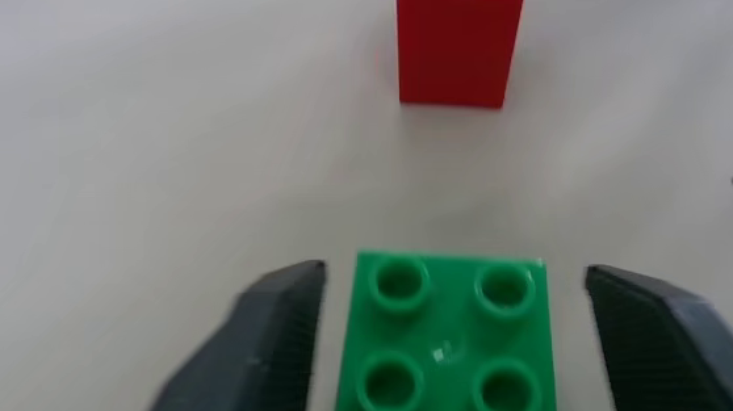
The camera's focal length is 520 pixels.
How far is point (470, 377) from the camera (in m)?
0.082
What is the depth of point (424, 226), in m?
0.139
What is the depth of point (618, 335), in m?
0.089
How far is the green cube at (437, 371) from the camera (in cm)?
8.3
